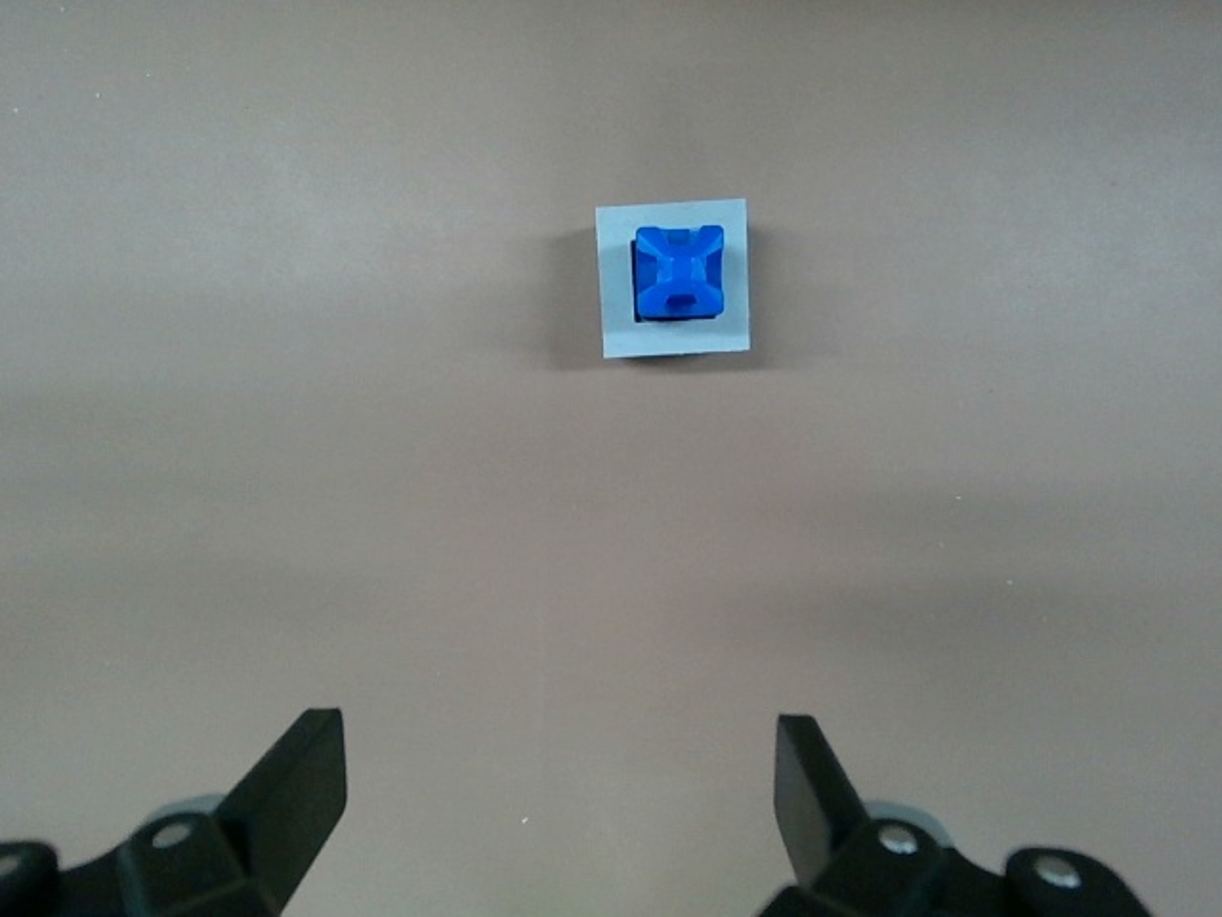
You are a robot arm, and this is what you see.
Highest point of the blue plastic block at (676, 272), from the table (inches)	5.4
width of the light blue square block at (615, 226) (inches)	3.6
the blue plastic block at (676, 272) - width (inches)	1.9
